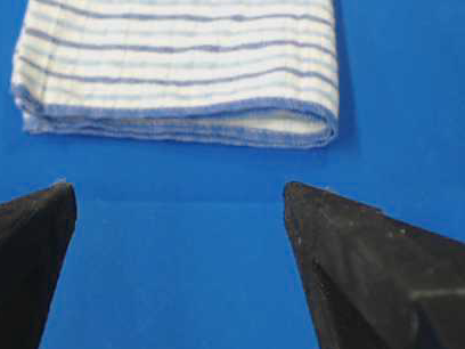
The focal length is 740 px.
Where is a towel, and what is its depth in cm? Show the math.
Pixel: (177, 42)
Edge pixels: (19, 34), (337, 53)
Size in the image = sqrt((337 - 19)^2 + (53 - 34)^2) = 319 px
True size: about 17.7 cm
Distance from the camera = focal length * true size / size in the image = 740 * 17.7 / 319 = 41.1 cm
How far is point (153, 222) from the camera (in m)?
0.358
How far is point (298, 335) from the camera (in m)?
0.323
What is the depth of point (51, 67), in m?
0.404
